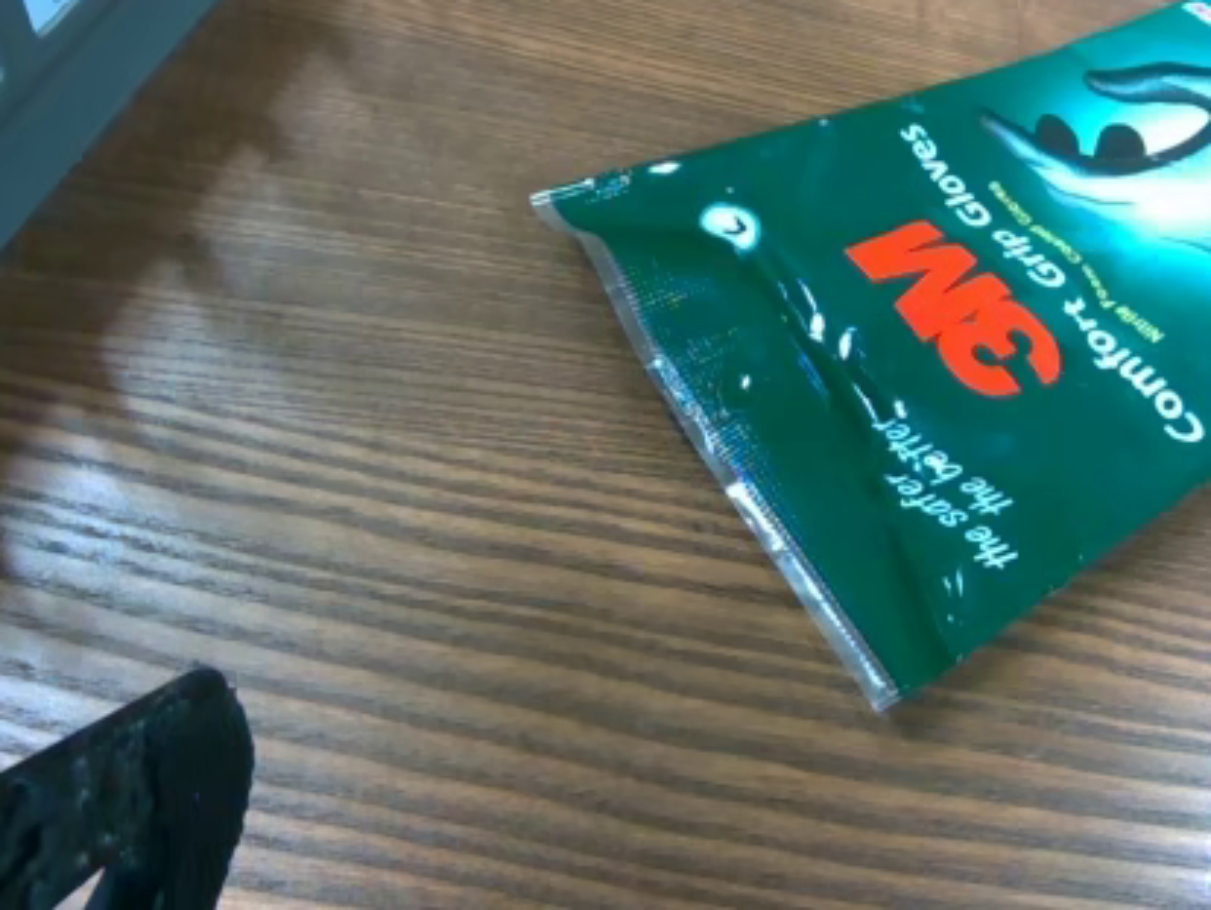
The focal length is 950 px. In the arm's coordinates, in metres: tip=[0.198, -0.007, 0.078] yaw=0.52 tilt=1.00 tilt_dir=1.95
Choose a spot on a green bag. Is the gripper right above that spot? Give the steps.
Green bag: pixel (1007, 291)
Spot straight below the gripper: (623, 818)
Offset right in the image: about 0.083 m
Offset up in the image: about 0.119 m
Image right, in the arm's axes = (cos(yaw), sin(yaw)) = (cos(0.52), sin(0.52)) = (0.868, 0.497)
Image up, in the arm's axes = (-sin(yaw), cos(yaw)) = (-0.497, 0.868)
Move = offset right * image right + offset up * image up = 0.083 * (0.868, 0.497) + 0.119 * (-0.497, 0.868) = (0.013, 0.145) m
Goal = tip + move = (0.198, -0.007) + (0.013, 0.145) = (0.211, 0.138) m
Length of the move = sqrt(0.013^2 + 0.145^2) = 0.146 m
Lined up (within 0.02 m)? 0.146 >= 0.02, so no
